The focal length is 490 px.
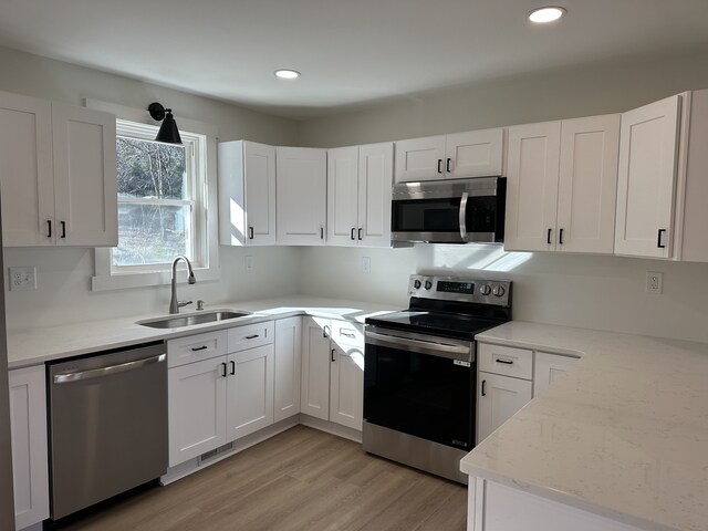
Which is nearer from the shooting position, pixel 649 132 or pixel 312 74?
pixel 649 132

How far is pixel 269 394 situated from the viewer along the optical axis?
336 centimetres

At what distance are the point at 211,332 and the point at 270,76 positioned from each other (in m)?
1.61

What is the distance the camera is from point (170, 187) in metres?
3.44

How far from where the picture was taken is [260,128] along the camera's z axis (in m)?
3.98

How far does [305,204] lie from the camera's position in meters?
3.70

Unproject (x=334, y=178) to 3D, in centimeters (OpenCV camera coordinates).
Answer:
(-15, -65, 365)

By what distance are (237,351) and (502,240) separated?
5.85 ft

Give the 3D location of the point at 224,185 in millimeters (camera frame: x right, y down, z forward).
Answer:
(-964, -595, 3605)

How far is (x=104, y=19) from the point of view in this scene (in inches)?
85.7

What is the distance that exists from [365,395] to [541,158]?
71.3 inches

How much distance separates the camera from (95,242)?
2600 mm

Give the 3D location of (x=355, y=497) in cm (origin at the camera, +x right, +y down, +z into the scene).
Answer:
(1, 129, 270)

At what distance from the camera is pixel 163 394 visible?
105 inches

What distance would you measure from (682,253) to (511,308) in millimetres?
1154

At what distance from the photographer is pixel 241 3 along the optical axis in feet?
6.58

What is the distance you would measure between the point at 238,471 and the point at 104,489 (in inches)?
30.3

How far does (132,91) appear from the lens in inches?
122

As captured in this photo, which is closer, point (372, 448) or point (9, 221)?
point (9, 221)

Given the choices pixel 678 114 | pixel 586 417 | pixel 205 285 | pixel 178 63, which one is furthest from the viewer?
pixel 205 285

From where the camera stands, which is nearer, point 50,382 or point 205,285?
point 50,382

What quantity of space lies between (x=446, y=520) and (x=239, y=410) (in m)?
1.43

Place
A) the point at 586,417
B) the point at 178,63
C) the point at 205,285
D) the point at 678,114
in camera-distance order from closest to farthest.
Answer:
the point at 586,417 < the point at 678,114 < the point at 178,63 < the point at 205,285
